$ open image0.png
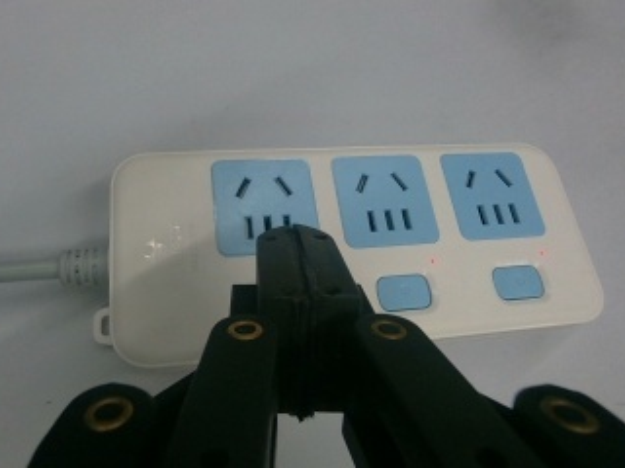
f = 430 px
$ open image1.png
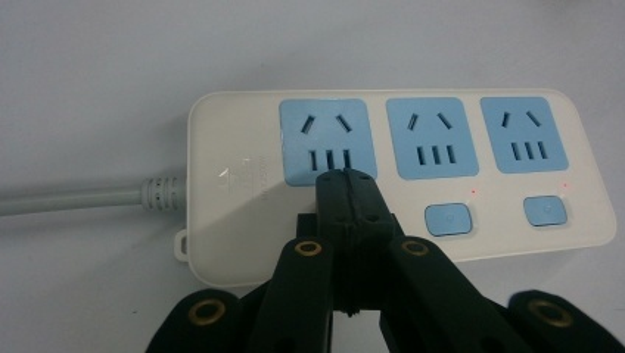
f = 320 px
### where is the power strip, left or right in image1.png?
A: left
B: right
B

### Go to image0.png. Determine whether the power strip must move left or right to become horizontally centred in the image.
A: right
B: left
B

